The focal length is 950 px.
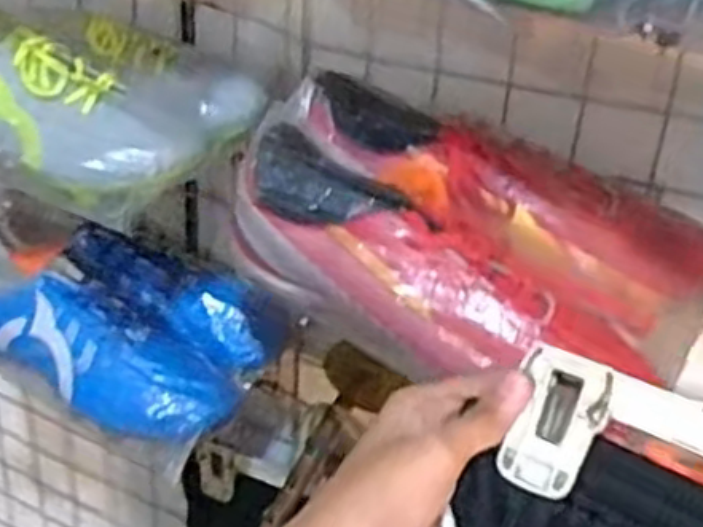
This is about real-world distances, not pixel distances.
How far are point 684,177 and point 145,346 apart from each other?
1.273ft

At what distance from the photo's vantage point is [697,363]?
0.703 m

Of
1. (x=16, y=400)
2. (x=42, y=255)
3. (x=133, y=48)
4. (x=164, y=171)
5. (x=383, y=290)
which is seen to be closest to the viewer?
(x=383, y=290)

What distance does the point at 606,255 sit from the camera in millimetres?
567

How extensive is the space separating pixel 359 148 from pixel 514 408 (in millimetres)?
225

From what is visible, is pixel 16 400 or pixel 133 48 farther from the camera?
pixel 16 400

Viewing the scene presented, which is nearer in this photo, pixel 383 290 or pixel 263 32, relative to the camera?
pixel 383 290

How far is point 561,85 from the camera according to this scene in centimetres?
63.5

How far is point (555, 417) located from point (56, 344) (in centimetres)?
40.2

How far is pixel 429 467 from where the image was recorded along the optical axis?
39.7cm

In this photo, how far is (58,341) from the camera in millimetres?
692

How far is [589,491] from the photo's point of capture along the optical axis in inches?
16.47

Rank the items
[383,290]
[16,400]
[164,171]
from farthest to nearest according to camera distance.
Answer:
[16,400] > [164,171] > [383,290]

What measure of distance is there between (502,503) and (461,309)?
0.381ft

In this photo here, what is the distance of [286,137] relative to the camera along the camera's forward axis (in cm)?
58.3

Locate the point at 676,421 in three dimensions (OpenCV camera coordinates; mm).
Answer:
(130, 63, 413)

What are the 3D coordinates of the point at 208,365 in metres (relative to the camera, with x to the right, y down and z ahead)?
(-0.109, 0.076, 0.712)

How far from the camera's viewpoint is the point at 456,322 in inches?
20.25

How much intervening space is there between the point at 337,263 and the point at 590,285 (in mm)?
141

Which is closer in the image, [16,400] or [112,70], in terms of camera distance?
[112,70]

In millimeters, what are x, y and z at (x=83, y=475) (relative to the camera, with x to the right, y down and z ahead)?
(-317, 249, 1108)

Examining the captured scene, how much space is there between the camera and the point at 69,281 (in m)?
0.718

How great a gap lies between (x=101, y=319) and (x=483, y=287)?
317 mm
